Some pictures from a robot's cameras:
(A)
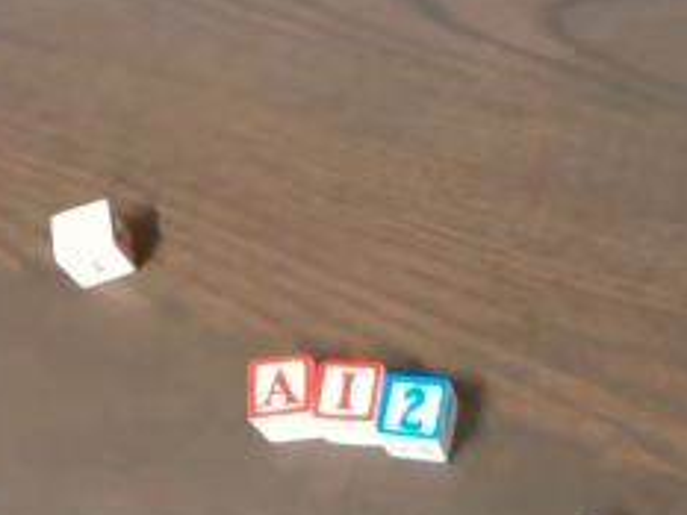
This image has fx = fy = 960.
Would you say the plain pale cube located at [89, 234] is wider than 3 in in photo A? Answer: No
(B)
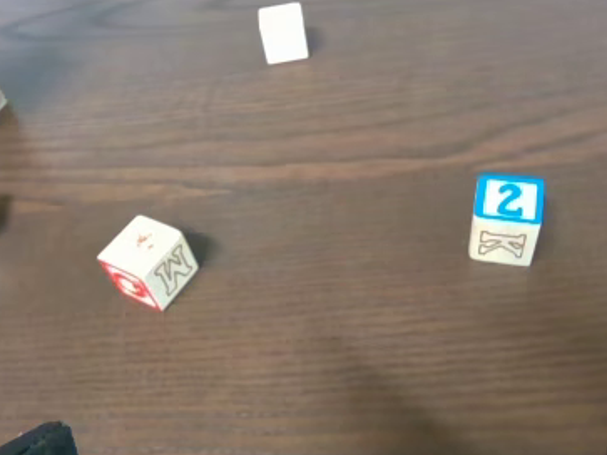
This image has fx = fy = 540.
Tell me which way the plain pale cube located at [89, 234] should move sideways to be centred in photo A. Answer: Right
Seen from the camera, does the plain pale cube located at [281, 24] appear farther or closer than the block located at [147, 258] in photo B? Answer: Farther
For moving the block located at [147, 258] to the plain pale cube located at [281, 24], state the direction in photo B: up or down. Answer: Up
